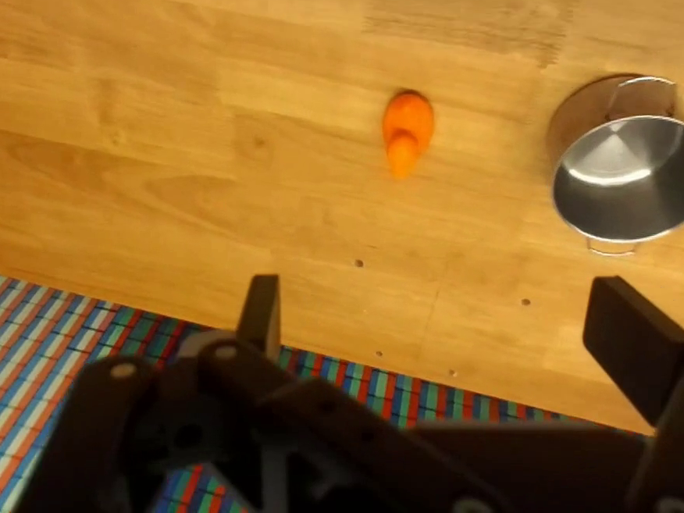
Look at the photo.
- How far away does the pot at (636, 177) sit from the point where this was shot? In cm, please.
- 42.4 cm
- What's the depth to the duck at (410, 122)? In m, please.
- 0.420 m
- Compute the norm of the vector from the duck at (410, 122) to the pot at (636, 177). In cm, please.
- 17.3 cm
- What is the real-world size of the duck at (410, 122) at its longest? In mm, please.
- 63 mm
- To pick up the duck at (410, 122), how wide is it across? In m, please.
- 0.038 m
